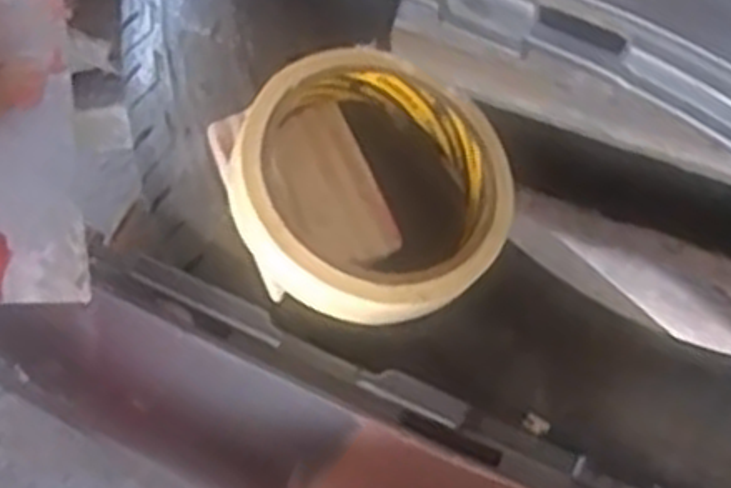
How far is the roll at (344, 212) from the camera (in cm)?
38.7
